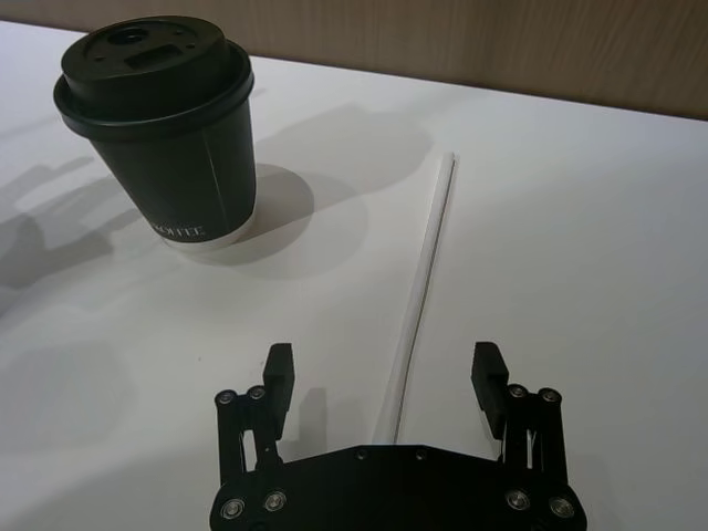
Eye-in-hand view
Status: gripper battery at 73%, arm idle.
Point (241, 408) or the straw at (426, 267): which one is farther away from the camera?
the straw at (426, 267)

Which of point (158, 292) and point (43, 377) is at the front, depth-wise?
point (43, 377)

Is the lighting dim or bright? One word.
Dim

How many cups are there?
One cup

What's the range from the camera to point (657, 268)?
24.7 centimeters

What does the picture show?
A black robotic gripper is over a white table with a dark lidded coffee cup and a thin white straw-like stick on it.

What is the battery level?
The gripper battery is at 73%.

